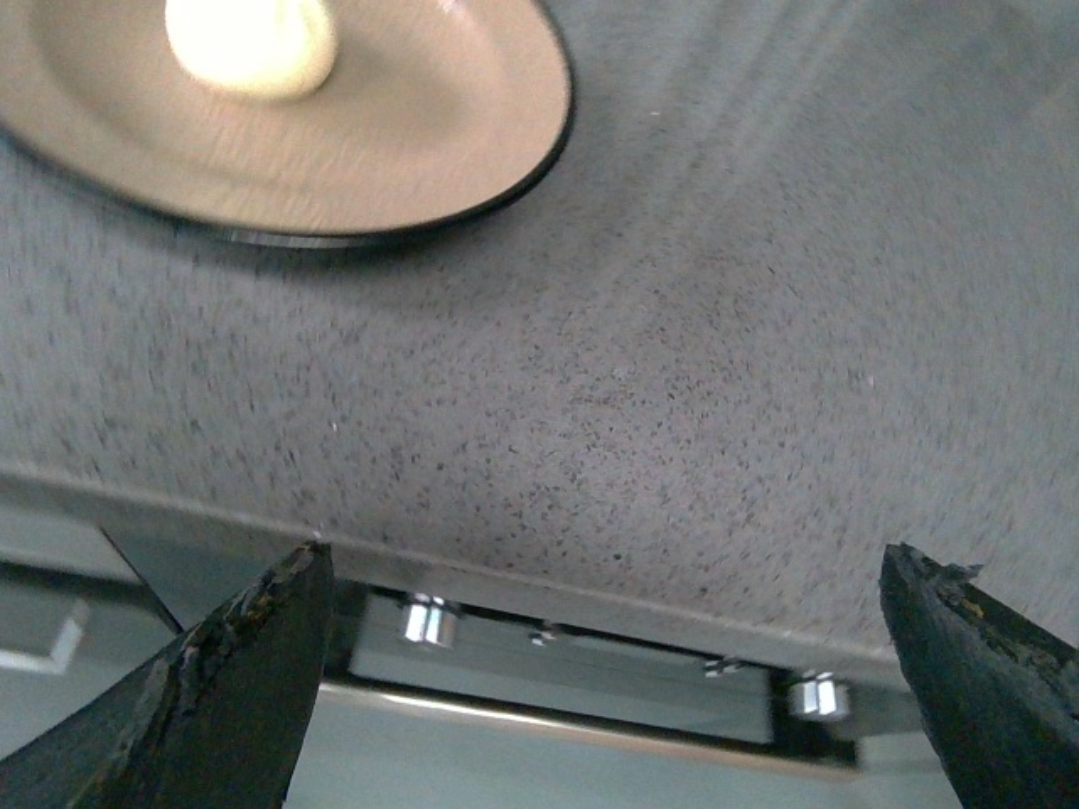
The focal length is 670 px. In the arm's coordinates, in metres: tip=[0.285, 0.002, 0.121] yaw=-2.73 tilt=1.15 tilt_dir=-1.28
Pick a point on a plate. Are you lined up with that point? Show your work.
Plate: at (435, 122)
Spot straight below the gripper: (454, 710)
Offset right in the image ≈ -0.034 m
Offset up in the image ≈ 0.219 m
Image right, in the arm's axes = (cos(yaw), sin(yaw)) = (cos(-2.73), sin(-2.73)) = (-0.916, -0.400)
Image up, in the arm's axes = (-sin(yaw), cos(yaw)) = (0.400, -0.916)
Move = offset right × image right + offset up × image up = -0.034 × (-0.916, -0.400) + 0.219 × (0.400, -0.916) = (0.119, -0.187) m
New position = tip + move = (0.285, 0.002) + (0.119, -0.187) = (0.404, -0.185) m
Length of the move = √(0.119² + (-0.187)²) = 0.222 m
Lined up (within 0.02 m)? 0.222 ≥ 0.02, so no
